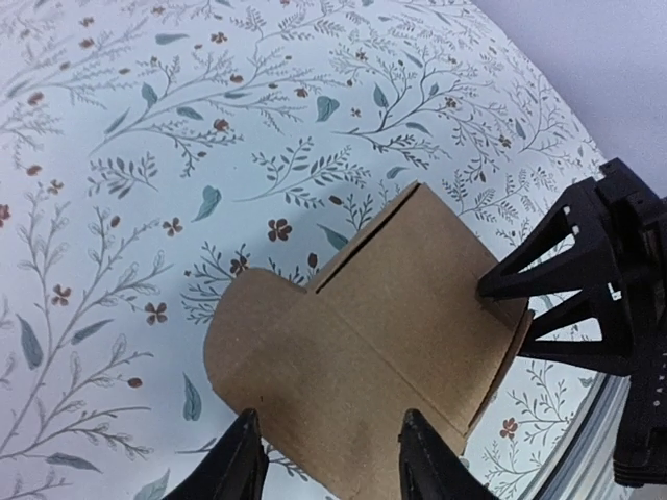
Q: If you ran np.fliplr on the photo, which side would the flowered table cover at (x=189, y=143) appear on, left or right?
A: right
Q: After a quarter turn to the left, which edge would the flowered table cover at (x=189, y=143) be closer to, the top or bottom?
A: bottom
